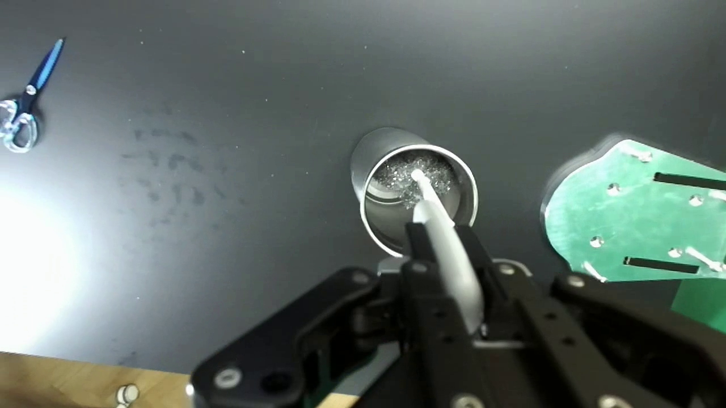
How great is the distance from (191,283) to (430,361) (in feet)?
1.926

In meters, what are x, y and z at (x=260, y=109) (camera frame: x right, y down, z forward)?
(-0.129, -0.120, 0.515)

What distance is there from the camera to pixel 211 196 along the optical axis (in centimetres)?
55.5

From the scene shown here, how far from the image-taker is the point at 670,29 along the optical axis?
46.9 cm

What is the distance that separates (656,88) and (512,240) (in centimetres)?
24.5

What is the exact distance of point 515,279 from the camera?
12.3 centimetres

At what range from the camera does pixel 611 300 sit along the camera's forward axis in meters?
0.112

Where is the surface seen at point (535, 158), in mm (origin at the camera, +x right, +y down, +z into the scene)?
(214, -60, 522)

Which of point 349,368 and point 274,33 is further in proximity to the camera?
point 274,33

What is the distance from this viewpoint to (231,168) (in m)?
0.541

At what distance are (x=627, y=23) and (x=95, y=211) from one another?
2.313 feet

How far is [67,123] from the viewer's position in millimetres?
532

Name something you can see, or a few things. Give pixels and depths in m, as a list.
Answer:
- brush (446, 249): 0.143 m

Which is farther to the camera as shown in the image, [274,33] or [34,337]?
[34,337]

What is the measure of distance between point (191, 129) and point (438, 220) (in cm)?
45.2

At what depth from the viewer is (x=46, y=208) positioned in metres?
0.572

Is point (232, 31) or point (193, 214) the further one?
point (193, 214)

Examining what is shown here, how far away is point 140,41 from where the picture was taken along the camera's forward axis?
495 mm
